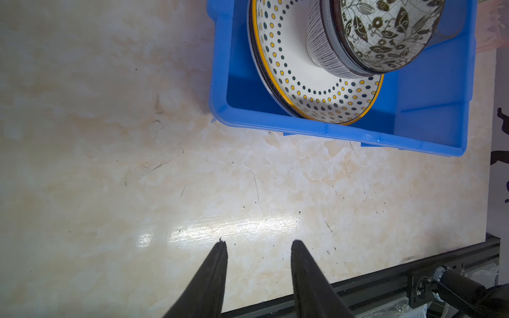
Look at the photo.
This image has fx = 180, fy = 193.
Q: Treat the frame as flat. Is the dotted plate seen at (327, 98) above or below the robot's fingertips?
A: above
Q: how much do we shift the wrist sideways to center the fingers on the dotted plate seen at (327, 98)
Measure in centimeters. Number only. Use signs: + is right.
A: 10.1
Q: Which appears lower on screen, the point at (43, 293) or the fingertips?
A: the point at (43, 293)
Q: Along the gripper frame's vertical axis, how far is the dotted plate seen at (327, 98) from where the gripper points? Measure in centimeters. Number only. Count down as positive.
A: -4.0
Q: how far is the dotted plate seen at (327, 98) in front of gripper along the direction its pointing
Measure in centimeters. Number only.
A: 18.7
